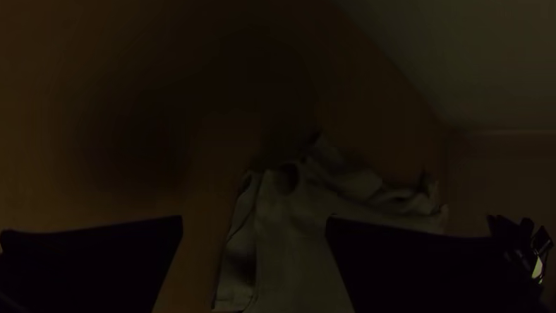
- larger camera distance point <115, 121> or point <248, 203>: point <248, 203>
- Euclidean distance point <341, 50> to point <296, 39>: 3 inches
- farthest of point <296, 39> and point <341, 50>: point <341, 50>
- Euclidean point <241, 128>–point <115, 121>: 3 inches
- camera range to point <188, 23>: 5 inches
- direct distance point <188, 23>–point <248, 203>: 5 inches
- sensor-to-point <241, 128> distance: 6 inches
